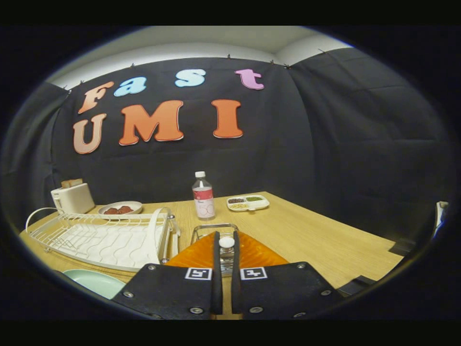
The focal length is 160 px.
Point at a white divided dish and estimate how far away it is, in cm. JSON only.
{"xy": [248, 202], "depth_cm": 58.8}
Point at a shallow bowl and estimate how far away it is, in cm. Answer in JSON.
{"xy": [120, 208], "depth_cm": 55.0}
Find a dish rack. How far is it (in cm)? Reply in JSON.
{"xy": [102, 238], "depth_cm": 32.2}
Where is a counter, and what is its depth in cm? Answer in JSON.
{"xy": [318, 235], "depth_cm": 30.1}
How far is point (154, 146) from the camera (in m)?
0.67
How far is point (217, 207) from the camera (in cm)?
59.4
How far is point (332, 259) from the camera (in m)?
0.20
